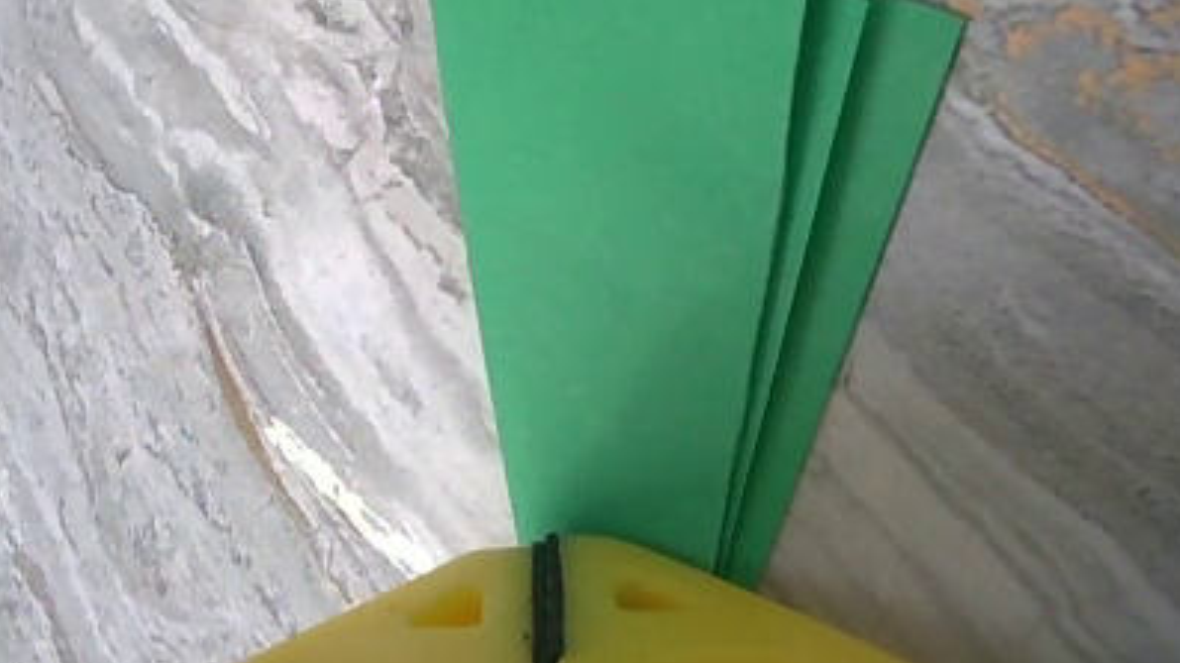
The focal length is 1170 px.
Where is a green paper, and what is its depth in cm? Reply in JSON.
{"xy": [905, 57], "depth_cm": 7.3}
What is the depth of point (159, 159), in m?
0.12
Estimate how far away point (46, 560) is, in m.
0.15
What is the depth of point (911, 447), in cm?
7.7
